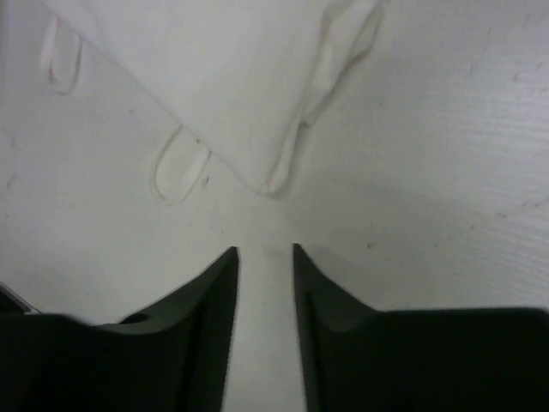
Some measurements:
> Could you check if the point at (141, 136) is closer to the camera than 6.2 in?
no
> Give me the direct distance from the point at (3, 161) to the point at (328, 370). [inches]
16.3 in
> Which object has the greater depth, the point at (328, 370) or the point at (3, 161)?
the point at (3, 161)
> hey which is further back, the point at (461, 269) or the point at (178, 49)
the point at (178, 49)
